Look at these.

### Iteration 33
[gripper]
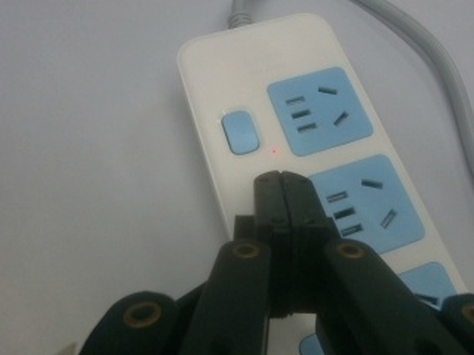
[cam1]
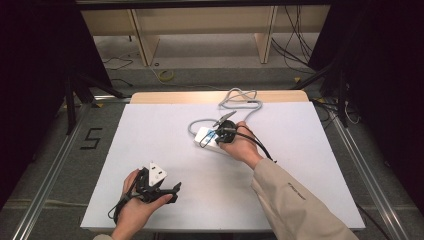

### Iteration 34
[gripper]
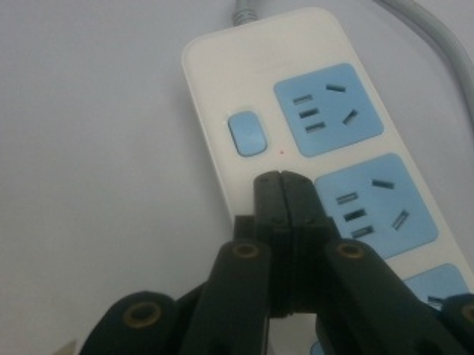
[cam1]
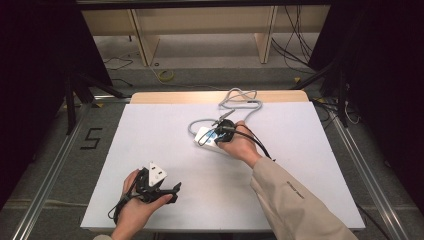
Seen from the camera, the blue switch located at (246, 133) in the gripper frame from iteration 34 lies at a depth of 0.12 meters.
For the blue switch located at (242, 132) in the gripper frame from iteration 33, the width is 0.01 meters.
